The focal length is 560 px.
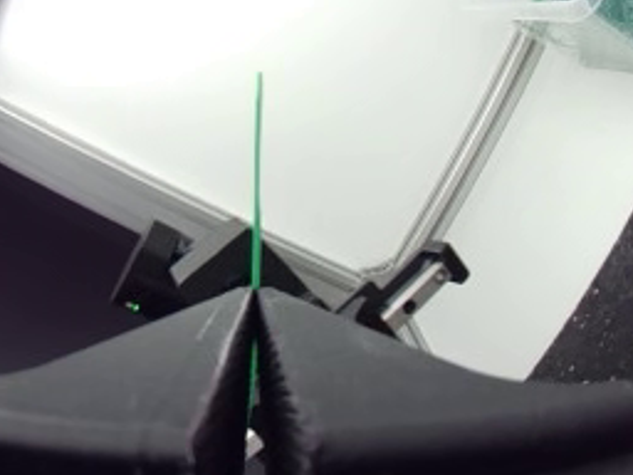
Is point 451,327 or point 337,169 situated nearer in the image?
point 451,327

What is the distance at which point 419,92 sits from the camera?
0.803 metres

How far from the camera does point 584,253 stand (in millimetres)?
534

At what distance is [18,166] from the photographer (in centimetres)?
75.2

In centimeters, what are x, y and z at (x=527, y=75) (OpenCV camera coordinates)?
(31.8, -22.9, 76.8)

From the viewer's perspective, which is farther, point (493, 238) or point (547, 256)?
point (493, 238)

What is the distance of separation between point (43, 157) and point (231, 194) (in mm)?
288

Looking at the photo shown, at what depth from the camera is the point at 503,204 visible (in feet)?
2.361

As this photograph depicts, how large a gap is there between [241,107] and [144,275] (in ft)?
1.756

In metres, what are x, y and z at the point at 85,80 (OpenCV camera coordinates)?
(-0.335, -0.223, 0.744)

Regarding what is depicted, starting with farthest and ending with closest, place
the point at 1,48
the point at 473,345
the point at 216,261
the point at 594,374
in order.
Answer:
the point at 1,48
the point at 473,345
the point at 594,374
the point at 216,261

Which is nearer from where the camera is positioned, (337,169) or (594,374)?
(594,374)

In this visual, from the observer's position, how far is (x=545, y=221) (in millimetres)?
621

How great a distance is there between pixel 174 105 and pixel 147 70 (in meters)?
0.064

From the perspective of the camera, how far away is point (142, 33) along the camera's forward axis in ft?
2.393

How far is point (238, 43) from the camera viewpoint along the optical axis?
29.54 inches

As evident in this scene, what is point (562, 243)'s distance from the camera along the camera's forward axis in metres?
0.574

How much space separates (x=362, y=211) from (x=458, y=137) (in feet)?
0.613

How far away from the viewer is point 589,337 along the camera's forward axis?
46.5 cm

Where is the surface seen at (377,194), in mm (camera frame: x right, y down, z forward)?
(93, -65, 854)

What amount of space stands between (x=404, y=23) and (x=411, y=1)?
3.5cm

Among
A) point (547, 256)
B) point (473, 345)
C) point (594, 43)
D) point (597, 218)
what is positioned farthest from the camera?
point (473, 345)

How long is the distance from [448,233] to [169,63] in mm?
482
